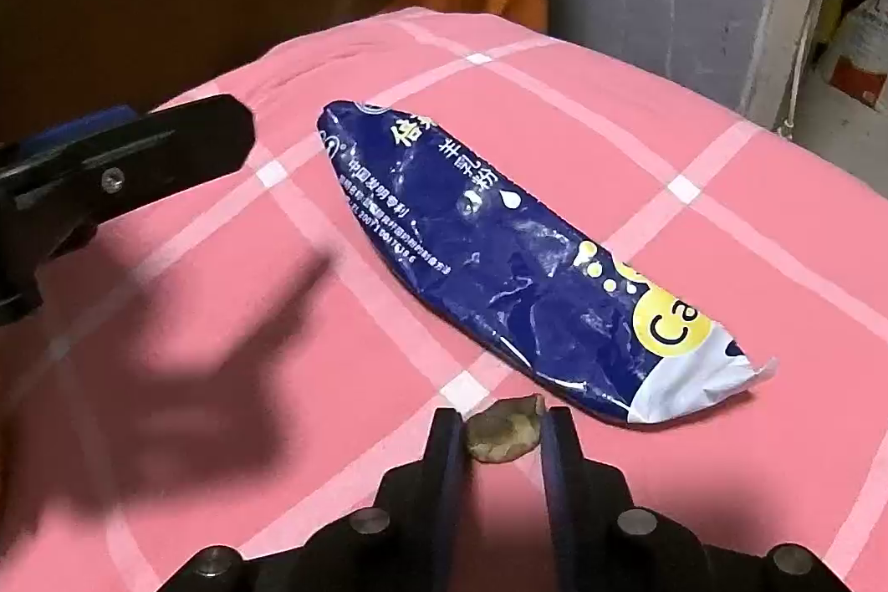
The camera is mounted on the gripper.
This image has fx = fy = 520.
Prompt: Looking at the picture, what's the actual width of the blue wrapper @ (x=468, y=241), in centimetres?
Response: 4.3 cm wide.

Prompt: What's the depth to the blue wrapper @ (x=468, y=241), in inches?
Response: It's roughly 5.7 in from the lens.

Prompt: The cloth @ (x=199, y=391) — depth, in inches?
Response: I'd say 5.1 in.

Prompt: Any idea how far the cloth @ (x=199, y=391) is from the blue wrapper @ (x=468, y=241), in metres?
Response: roughly 0.090 m

